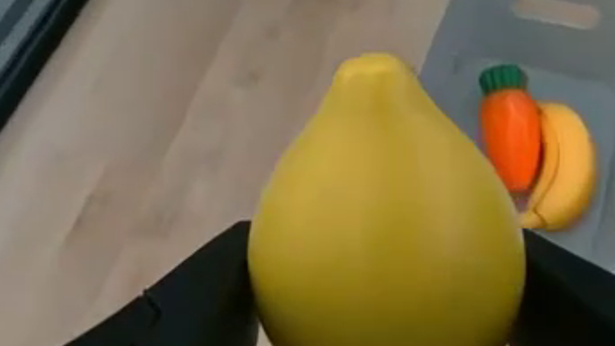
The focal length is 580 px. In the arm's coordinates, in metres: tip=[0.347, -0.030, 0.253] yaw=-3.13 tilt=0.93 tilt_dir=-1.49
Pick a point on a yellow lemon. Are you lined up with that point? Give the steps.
Yellow lemon: at (385, 239)
Spot straight below the gripper: (389, 255)
Error right in the image: about 0.000 m
Error up in the image: about -0.013 m (as if seen from straight overhead; perspective puts the point's pixel above the landing spot)
Image right, in the arm's axes = (cos(yaw), sin(yaw)) = (cos(-3.13), sin(-3.13)) = (-1.000, -0.012)
Image up, in the arm's axes = (-sin(yaw), cos(yaw)) = (0.012, -1.000)
Move = error right * image right + error up * image up = 0.000 * (-1.000, -0.012) + (-0.013) * (0.012, -1.000) = (0.000, 0.013) m
Goal = tip + move = (0.347, -0.030) + (0.000, 0.013) = (0.347, -0.017) m
Distance to move = sqrt(0.000^2 + 0.013^2) = 0.013 m
Lined up (within 0.02 m)? 0.013 < 0.02, so yes
